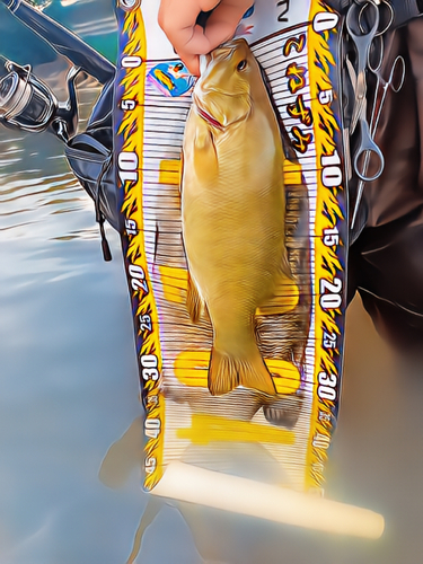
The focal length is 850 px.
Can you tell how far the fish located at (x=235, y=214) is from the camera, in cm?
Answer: 76.3
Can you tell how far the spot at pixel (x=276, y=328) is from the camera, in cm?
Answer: 79.4
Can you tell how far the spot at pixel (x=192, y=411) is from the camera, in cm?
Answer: 82.9
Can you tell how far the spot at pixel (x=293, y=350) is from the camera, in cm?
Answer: 79.9
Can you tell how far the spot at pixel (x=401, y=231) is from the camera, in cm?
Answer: 87.2
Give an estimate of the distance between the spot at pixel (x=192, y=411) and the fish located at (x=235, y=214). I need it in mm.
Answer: 201
